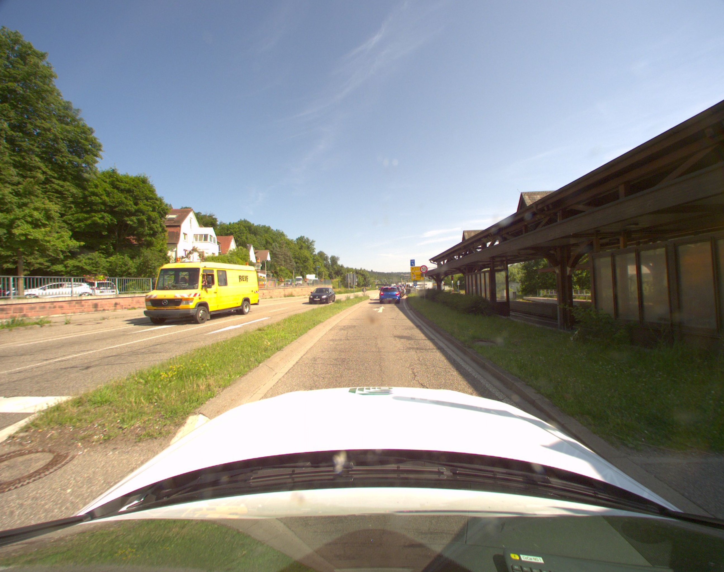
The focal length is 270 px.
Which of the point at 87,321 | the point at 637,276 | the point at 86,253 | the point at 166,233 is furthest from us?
the point at 166,233

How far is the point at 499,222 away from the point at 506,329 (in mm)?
7534

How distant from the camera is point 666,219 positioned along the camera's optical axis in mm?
6138

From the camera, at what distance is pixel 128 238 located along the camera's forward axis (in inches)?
1186

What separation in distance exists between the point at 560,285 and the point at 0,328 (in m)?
19.6

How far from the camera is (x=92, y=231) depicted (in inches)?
1067

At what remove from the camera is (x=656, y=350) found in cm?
459

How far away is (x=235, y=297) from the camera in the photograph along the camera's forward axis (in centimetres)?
1407

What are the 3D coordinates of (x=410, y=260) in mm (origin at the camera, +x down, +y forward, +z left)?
(-3203, 36335, -5825)

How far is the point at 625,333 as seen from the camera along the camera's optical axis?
535 centimetres

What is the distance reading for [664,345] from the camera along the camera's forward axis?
468cm

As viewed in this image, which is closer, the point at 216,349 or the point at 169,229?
the point at 216,349

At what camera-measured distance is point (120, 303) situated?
16.6 m

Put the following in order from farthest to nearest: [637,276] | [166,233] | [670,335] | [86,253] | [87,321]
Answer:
1. [166,233]
2. [86,253]
3. [87,321]
4. [637,276]
5. [670,335]

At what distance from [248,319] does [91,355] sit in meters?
6.16

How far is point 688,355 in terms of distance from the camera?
14.3 feet

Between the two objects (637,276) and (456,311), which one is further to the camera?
(456,311)

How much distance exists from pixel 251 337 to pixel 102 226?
31.6 metres

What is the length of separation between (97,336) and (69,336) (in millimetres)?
758

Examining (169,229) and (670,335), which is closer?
(670,335)

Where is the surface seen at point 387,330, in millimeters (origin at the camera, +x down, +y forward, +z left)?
(1496, 8895, -662)

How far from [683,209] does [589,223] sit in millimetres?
1479

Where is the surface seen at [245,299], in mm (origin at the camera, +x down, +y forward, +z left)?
(857, 15630, 7038)
